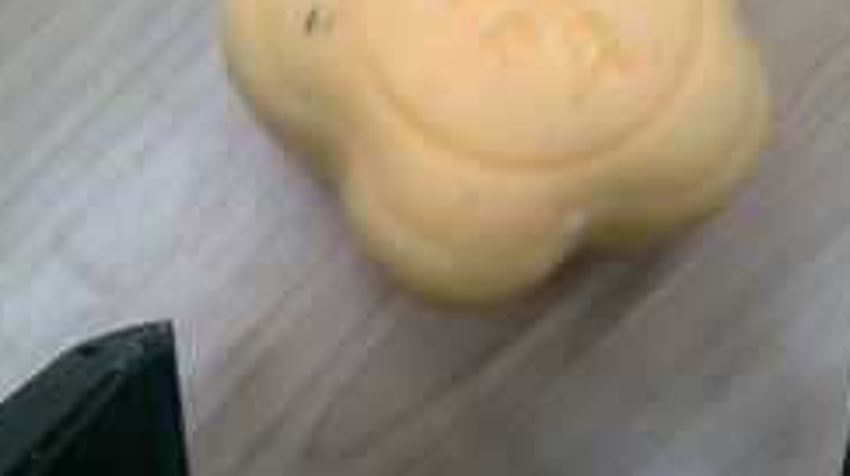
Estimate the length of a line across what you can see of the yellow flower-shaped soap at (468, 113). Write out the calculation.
Physical size ≈ 5.5 cm
Opposite edges: (260, 113), (767, 113)
Size in the image = 767 − 260 = 507 px
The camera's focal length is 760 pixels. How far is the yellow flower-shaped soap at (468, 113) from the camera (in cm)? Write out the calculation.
Distance from the camera = focal length × physical size / size in the image = 760 × 5.5 / 507 = 8.2 cm
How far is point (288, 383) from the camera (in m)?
0.114
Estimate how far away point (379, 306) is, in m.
0.114
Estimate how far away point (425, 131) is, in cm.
7.6
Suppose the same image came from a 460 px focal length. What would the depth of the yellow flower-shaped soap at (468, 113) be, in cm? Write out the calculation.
Distance from the camera = focal length × physical size / size in the image = 460 × 5.5 / 507 = 5.0 cm
